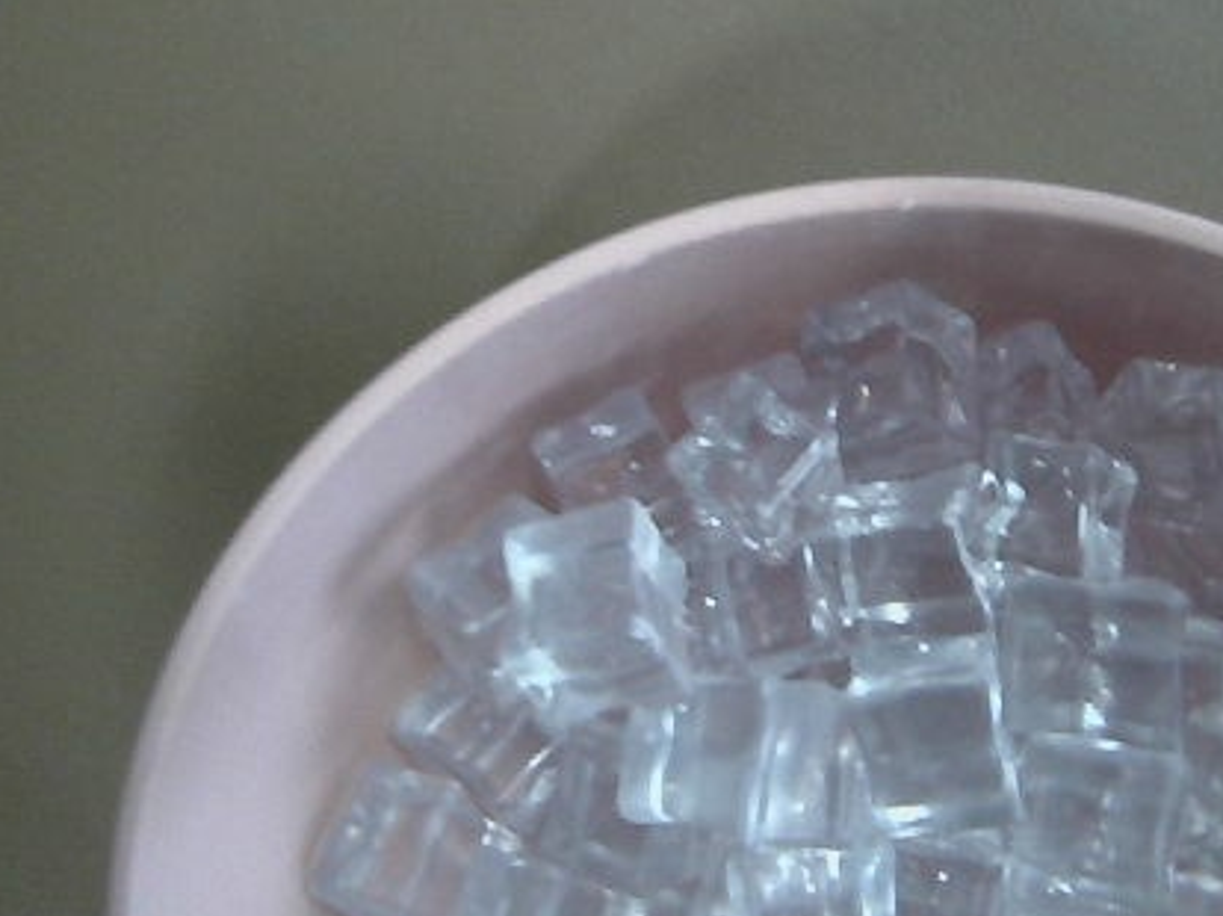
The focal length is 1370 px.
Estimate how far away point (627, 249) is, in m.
0.157
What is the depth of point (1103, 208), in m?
0.153
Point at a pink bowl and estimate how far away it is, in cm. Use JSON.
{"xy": [293, 666], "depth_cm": 19.4}
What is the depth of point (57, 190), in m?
0.263
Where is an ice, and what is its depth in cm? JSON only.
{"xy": [391, 858], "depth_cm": 21.0}
